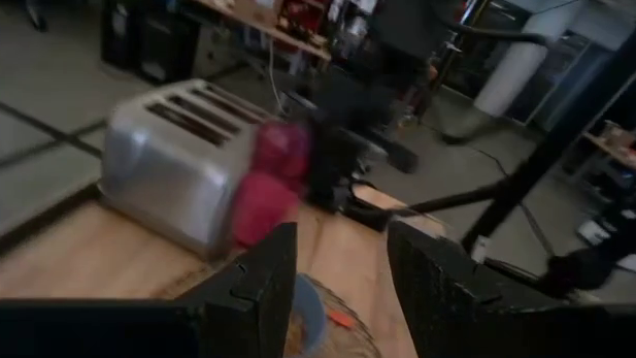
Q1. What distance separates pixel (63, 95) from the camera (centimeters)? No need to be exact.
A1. About 227 centimeters.

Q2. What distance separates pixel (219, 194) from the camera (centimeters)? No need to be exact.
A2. About 49 centimeters.

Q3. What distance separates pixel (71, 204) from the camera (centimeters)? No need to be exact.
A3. About 53 centimeters.

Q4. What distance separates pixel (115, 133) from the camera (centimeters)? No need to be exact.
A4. About 49 centimeters.

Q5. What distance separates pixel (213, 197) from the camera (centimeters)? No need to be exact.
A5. About 49 centimeters.

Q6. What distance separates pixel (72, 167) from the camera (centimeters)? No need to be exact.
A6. About 177 centimeters.

